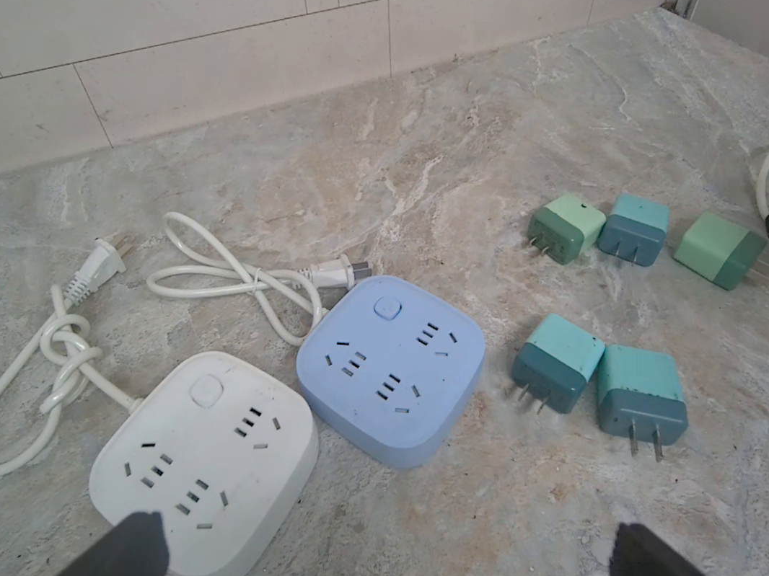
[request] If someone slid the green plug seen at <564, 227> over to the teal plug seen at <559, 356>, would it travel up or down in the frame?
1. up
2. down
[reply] 2.
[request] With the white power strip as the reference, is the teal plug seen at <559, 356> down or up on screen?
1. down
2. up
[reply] 2.
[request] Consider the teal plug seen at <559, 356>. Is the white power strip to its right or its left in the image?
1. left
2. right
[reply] 1.
